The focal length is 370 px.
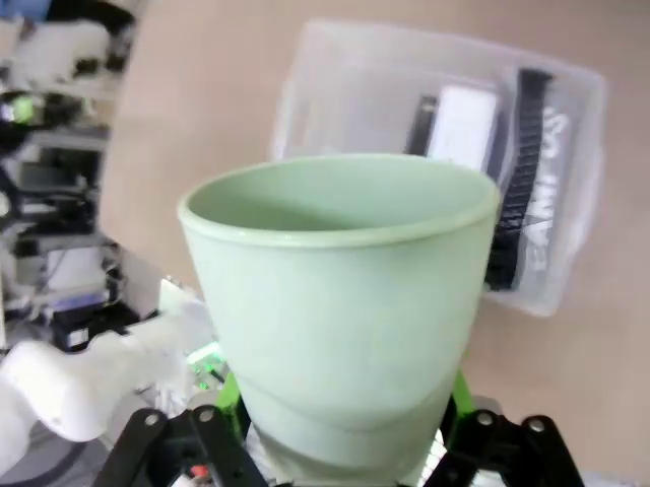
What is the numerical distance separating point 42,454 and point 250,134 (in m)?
3.056

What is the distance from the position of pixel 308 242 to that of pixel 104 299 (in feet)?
7.863

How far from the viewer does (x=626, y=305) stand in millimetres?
282

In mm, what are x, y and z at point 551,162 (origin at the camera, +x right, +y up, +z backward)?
(165, 65, -227)

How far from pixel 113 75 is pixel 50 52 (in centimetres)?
126.3

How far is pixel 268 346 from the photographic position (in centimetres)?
7.5

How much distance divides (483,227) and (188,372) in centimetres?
67.7

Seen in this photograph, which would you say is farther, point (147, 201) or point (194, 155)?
point (147, 201)

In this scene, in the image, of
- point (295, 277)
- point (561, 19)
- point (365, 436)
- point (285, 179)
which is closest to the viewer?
point (295, 277)

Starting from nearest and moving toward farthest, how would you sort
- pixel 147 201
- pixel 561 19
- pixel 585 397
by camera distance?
pixel 561 19 < pixel 585 397 < pixel 147 201

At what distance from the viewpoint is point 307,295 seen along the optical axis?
2.54 inches

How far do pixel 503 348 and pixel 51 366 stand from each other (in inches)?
22.48

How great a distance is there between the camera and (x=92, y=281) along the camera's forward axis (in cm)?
201.2

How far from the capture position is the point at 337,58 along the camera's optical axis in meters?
0.370

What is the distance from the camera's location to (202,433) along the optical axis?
0.295ft

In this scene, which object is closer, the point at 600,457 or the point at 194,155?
the point at 600,457

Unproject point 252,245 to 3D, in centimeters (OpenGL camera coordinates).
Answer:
(-1.2, 0.1, -6.2)

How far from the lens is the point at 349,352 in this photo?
0.071 meters

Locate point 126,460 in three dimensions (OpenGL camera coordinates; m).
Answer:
(-0.053, -0.055, -0.077)

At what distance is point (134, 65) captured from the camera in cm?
56.3

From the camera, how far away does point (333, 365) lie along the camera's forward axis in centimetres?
7.3

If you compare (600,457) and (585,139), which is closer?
(585,139)

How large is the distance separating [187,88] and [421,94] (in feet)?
1.178
